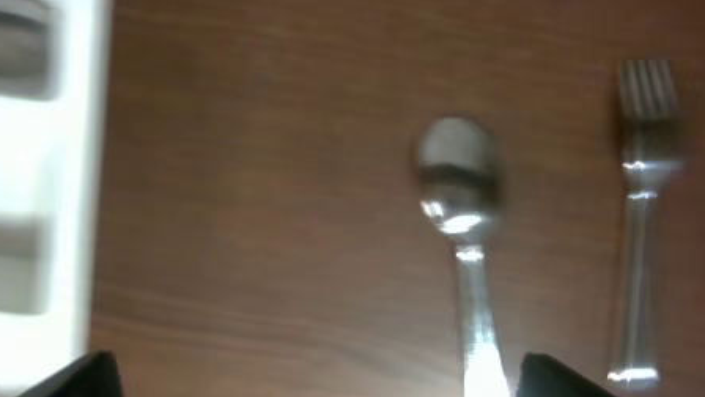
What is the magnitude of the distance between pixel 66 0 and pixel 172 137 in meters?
0.08

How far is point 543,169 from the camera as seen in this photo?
0.28 m

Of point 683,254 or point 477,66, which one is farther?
point 683,254

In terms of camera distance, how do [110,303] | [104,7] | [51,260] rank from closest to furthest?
[51,260] < [104,7] < [110,303]

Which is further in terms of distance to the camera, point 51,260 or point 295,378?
point 295,378

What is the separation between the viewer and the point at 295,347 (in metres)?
0.29

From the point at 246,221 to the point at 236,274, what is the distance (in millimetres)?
31

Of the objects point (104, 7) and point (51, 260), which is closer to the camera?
point (51, 260)

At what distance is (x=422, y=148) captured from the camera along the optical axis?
0.28 metres

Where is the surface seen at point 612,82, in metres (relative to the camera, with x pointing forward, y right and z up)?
(0.280, 0.138, 0.062)

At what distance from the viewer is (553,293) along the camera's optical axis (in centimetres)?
29.7

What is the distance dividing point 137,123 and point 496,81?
193 mm

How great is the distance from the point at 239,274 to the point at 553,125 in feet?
0.62

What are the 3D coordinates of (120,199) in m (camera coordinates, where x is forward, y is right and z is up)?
(0.272, -0.128, 0.000)

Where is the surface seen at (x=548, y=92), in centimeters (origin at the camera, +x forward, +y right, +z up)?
(27.9, 10.4, 5.7)

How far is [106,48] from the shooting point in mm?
259

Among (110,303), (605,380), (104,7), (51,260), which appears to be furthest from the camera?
(605,380)

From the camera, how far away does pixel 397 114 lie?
27.5cm

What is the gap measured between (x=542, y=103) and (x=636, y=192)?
7.3cm

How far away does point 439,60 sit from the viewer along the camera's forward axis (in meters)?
0.27

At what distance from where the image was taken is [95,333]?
0.930 feet

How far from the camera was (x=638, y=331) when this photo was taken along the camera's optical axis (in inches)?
12.00

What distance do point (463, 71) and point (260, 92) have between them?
0.11 metres
